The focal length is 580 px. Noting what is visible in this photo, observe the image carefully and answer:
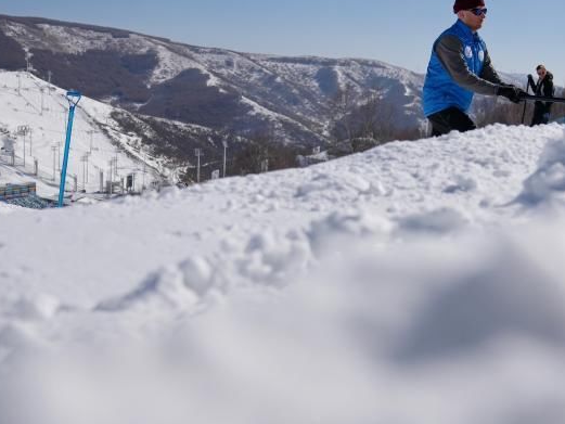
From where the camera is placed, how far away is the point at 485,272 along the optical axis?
59.5 inches

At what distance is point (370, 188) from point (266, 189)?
0.51 meters

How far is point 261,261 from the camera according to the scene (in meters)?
1.83

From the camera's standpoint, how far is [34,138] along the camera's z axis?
83.3 meters

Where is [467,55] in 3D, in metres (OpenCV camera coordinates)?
(1.54, -1.30, 4.66)

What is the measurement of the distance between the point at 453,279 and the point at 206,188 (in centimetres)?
172

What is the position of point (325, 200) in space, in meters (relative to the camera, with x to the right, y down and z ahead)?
(0.20, -0.05, 2.55)

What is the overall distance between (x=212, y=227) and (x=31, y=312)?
770mm

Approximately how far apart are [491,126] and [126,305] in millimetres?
3062

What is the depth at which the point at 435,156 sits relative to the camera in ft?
10.5

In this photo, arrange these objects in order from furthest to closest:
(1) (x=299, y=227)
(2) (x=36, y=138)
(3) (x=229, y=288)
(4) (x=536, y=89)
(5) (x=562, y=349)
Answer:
(2) (x=36, y=138) > (4) (x=536, y=89) > (1) (x=299, y=227) > (3) (x=229, y=288) > (5) (x=562, y=349)

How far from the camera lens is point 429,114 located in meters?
4.95

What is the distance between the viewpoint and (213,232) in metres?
2.26

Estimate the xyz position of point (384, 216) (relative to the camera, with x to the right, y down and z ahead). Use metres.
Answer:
(0.37, 0.02, 2.10)

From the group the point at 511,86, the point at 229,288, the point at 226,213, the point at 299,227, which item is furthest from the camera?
the point at 511,86

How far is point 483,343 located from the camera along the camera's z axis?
1366mm

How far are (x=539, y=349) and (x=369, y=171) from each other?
177 cm

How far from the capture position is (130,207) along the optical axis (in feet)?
8.84

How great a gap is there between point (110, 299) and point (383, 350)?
2.72 ft

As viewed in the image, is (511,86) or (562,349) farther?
(511,86)

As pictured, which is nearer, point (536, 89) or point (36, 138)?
point (536, 89)

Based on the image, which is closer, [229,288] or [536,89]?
[229,288]

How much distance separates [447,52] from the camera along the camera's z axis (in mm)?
4487
